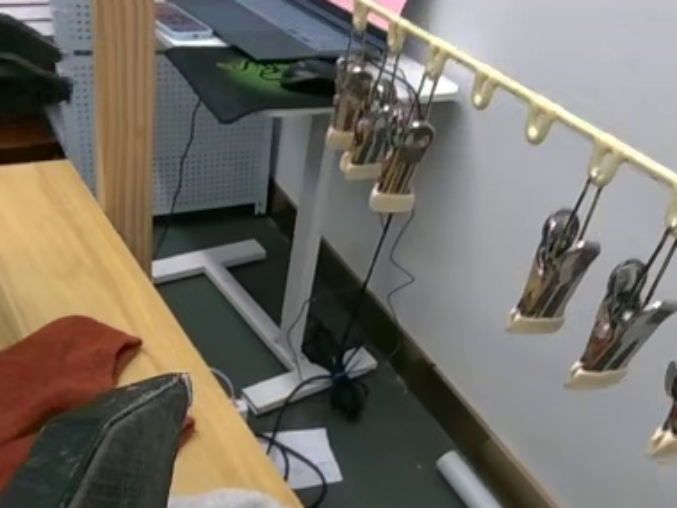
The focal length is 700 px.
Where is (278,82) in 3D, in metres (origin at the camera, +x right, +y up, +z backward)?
(-0.090, 0.261, -1.099)

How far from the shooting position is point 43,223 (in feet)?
1.970

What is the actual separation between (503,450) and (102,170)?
87.3cm

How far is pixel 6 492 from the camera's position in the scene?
0.071 m

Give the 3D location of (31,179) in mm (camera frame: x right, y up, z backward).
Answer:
(-282, 68, -660)

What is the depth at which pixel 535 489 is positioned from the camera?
1134mm

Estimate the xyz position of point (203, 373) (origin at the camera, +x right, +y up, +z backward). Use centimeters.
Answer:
(-9.2, -8.2, -47.7)

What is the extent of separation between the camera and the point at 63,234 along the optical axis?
58.9cm

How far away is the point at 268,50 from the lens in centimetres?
121.4

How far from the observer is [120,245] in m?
0.586

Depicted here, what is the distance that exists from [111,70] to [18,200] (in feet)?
0.478

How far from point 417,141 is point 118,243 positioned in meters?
0.333

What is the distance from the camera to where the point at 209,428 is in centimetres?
43.4

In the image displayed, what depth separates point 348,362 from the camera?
1.437 meters

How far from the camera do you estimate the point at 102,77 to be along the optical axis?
1.923 feet

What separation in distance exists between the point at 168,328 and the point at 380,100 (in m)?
0.256

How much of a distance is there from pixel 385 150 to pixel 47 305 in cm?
29.8

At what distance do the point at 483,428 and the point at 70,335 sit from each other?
928mm
